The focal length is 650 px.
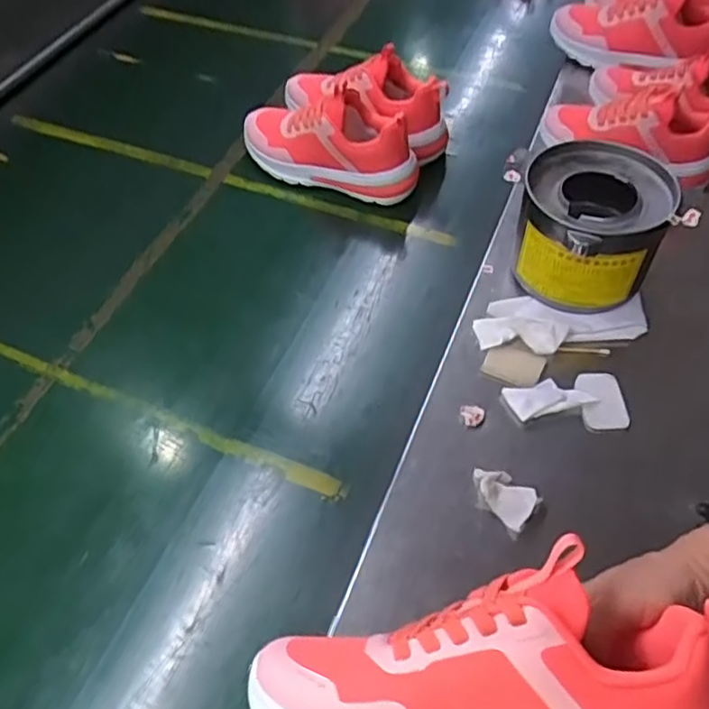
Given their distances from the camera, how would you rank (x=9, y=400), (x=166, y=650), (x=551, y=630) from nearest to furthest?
(x=551, y=630) < (x=166, y=650) < (x=9, y=400)

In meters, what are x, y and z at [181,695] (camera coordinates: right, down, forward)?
(-0.130, 0.257, 0.489)

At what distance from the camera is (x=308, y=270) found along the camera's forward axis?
0.74 meters

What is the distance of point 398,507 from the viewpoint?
0.54 metres

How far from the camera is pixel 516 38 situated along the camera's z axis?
3.716 ft

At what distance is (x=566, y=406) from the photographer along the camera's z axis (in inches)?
23.32

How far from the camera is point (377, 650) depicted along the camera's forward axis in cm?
34.2

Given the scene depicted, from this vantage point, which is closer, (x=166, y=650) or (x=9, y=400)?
(x=166, y=650)

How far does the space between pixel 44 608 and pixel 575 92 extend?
37.63 inches

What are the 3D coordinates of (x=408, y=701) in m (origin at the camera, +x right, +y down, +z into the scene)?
(0.027, 0.172, 0.321)

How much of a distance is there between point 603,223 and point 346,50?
2.015 ft

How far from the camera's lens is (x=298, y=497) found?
1.930 ft

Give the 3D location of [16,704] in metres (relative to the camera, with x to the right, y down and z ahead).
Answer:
(-0.256, 0.266, 0.491)

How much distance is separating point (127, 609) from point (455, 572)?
268mm

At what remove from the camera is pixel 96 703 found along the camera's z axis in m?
0.49

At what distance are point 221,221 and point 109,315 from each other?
0.559 ft

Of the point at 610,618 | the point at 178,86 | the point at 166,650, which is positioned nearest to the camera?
the point at 610,618

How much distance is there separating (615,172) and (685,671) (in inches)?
19.44

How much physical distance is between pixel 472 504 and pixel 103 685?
322 millimetres

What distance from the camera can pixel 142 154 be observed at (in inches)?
34.76

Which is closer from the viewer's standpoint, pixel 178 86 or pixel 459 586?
pixel 459 586

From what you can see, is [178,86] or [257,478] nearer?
[257,478]

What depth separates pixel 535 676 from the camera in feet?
1.01
